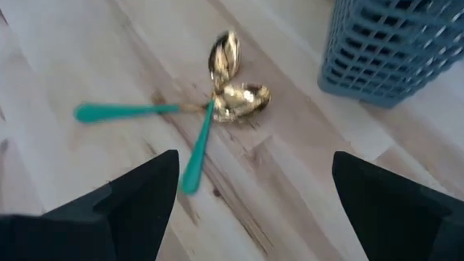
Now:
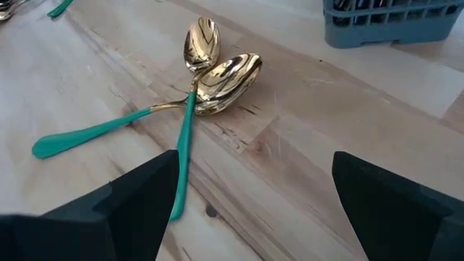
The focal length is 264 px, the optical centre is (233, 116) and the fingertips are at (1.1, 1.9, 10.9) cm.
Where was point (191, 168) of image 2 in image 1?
[205, 160]
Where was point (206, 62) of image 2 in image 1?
[226, 75]
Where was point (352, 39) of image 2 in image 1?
[334, 90]
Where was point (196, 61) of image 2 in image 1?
[217, 72]
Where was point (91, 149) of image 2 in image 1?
[127, 126]
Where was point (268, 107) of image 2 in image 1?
[265, 126]
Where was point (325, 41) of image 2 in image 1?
[317, 82]
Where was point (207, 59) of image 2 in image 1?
[227, 74]
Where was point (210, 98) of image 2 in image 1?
[227, 113]
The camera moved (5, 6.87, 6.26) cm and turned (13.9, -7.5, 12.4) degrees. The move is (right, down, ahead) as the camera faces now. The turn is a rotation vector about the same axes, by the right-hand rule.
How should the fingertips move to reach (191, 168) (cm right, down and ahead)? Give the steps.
In image 1: (205, 160)
Lens distortion: small
Without the rotation = (205, 160) rotated by (-13.9, 7.5, -12.4) degrees = (257, 231)
Disparity in x = 257 − 191 = 66 px
Pixels from centre = 257 − 233 = 24 px
Depth = (focal length × move right − pixels from centre × move ahead) ÷ disparity = (264 × 5 − 24 × 6.26) ÷ 66 = (1320 − 150.24) ÷ 66 = 1169.76 ÷ 66 = 17.7 cm
Right of the camera = (x − centre x) × depth ÷ focal length = (191 − 233) × 17.7 ÷ 264 = -2.8 cm
Down from the camera = (y − centre y) × depth ÷ focal length = (168 − 116) × 17.7 ÷ 264 = 3.5 cm
Offset = (right, down, depth) − fingertips = (-2.8, 3.5, 17.7) − (1.1, 1.9, 10.9) = (-3.9, 1.6, 6.8) cm
Between the fingers? no
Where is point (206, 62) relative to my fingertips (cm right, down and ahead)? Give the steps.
In image 1: (226, 75)
Lens distortion: small
Without the rotation = (226, 75) rotated by (-13.9, 7.5, -12.4) degrees = (259, 138)
Disparity in y = 138 − 62 = 76 px
Pixels from centre = 138 − 116 = 22 px
Depth = (focal length × move down − pixels from centre × move ahead) ÷ disparity = (264 × 6.87 − 22 × 6.26) ÷ 76 = (1813.68 − 137.72) ÷ 76 = 1675.96 ÷ 76 = 22.1 cm
Right of the camera = (x − centre x) × depth ÷ focal length = (206 − 233) × 22.1 ÷ 264 = -2.3 cm
Down from the camera = (y − centre y) × depth ÷ focal length = (62 − 116) × 22.1 ÷ 264 = -4.5 cm
Offset = (right, down, depth) − fingertips = (-2.3, -4.5, 22.1) − (1.1, 1.9, 10.9) = (-3.4, -6.4, 11.2) cm
Between the fingers? no
